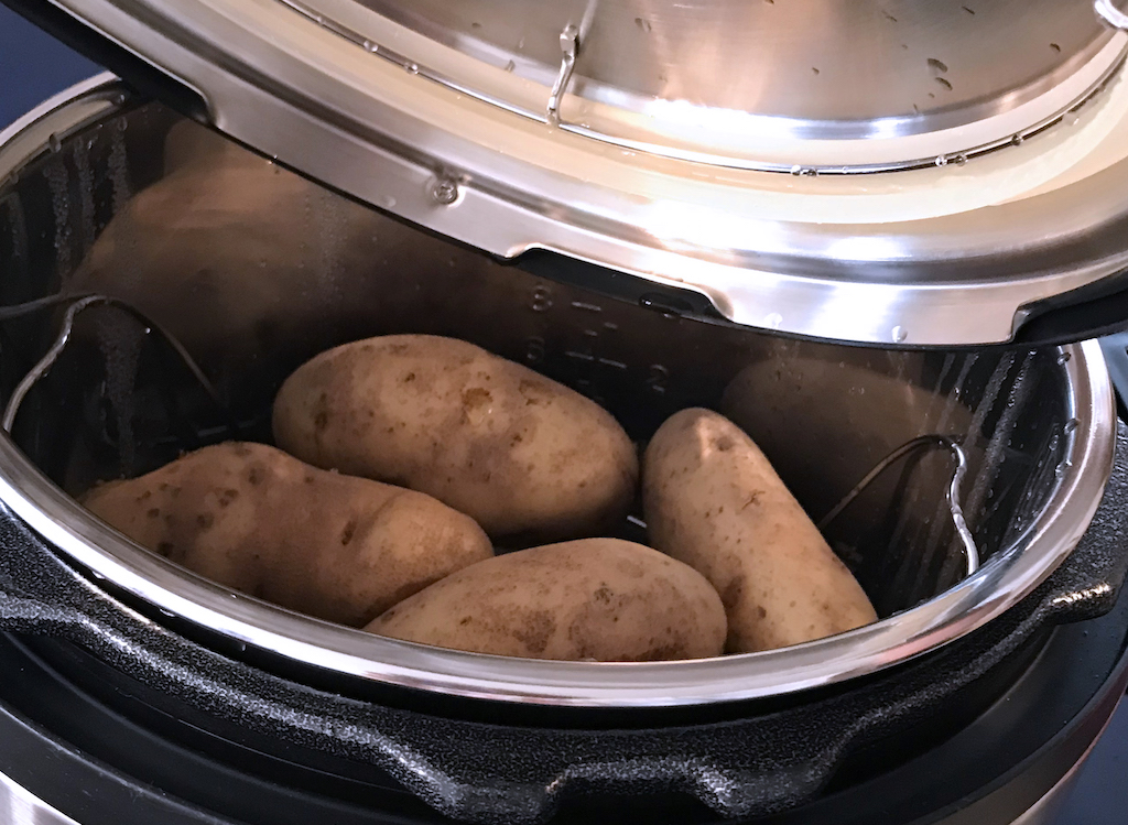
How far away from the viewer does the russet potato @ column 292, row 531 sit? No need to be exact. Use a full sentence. The distance from the camera to the russet potato @ column 292, row 531 is 40cm.
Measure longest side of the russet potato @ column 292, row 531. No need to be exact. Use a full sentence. Lengthwise, the russet potato @ column 292, row 531 comes in at around 10cm.
